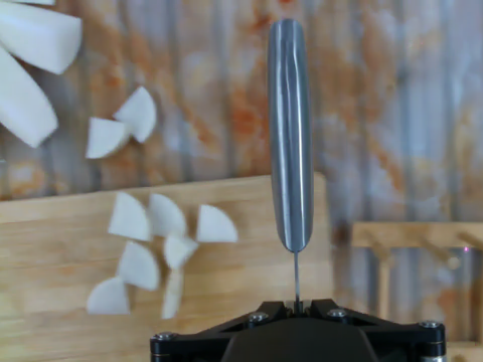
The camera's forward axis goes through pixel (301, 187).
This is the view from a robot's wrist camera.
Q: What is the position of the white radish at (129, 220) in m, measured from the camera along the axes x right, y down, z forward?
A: (-0.145, 0.028, 0.384)
